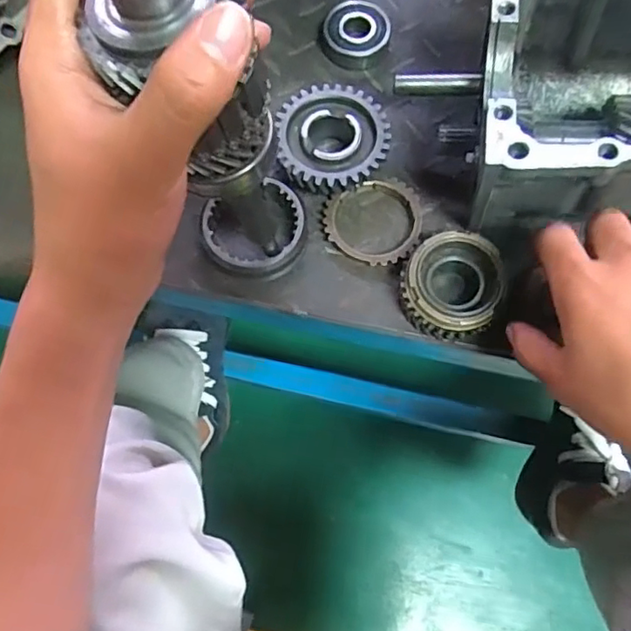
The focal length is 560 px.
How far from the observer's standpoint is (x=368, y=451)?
1039 millimetres

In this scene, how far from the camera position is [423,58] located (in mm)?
441

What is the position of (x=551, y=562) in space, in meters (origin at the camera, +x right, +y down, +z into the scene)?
(0.415, 0.435, 0.994)

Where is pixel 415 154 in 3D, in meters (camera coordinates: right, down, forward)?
(0.073, -0.117, 0.410)

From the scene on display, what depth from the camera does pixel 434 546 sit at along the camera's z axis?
100.1cm

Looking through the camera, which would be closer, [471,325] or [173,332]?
[471,325]

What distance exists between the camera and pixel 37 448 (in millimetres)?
224

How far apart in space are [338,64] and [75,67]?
28.7 cm

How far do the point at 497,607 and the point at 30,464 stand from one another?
97.8cm

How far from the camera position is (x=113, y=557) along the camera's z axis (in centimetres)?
29.4

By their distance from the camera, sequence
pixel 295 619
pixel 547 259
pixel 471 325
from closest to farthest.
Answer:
pixel 547 259
pixel 471 325
pixel 295 619

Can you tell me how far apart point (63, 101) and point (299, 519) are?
37.73 inches

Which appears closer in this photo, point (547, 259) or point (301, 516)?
point (547, 259)

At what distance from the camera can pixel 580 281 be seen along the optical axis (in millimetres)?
257

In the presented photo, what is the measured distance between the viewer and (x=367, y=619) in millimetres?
980

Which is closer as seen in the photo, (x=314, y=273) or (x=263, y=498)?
(x=314, y=273)

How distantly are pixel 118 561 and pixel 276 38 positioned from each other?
375 millimetres

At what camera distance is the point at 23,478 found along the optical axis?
22.3cm

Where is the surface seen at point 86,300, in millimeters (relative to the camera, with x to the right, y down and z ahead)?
(-86, -6, 212)

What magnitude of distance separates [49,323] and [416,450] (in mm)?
889

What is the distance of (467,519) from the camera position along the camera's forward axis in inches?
39.83

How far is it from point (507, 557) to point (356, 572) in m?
0.270

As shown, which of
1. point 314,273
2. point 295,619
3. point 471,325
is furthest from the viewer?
point 295,619
